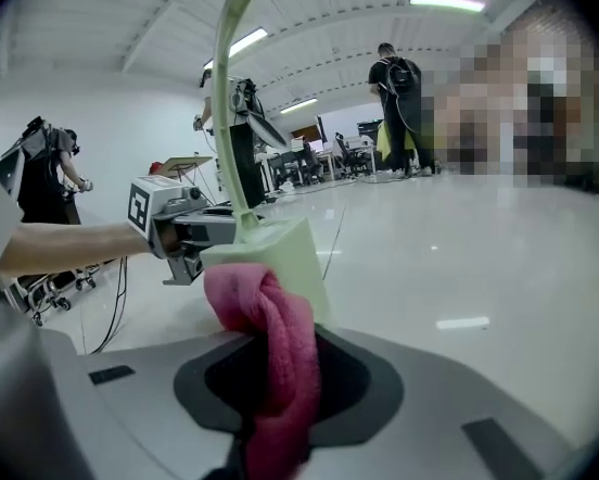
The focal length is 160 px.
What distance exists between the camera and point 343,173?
429.0 centimetres

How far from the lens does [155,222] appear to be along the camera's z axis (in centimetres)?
15.3

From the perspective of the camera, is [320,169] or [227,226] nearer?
[227,226]

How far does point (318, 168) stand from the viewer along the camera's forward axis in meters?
4.23

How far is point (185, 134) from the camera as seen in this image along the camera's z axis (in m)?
2.29

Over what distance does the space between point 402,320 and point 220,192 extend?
358.0 centimetres

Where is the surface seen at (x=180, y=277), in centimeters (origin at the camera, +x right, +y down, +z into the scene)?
(-17.1, 5.4, 20.0)

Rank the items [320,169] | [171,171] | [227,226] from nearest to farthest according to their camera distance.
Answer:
[227,226], [171,171], [320,169]

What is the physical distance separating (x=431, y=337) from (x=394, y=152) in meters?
2.03

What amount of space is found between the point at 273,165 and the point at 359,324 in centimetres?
516.8

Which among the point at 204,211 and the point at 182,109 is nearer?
the point at 204,211

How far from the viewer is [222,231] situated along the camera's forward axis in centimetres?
17.0

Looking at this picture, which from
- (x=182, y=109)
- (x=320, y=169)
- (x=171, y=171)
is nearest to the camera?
(x=171, y=171)

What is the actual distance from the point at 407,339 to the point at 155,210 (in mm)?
315

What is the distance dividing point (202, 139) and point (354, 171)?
358.8cm

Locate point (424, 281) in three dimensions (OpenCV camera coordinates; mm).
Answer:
(185, 60, 206)

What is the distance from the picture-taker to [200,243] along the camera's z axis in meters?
0.17

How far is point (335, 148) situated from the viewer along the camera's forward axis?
13.982 ft

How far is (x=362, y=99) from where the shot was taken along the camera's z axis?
444.7cm

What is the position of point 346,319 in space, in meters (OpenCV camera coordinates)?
(0.057, 0.095, 0.182)

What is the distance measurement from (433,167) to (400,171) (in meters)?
0.56

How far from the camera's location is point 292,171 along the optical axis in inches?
199.08
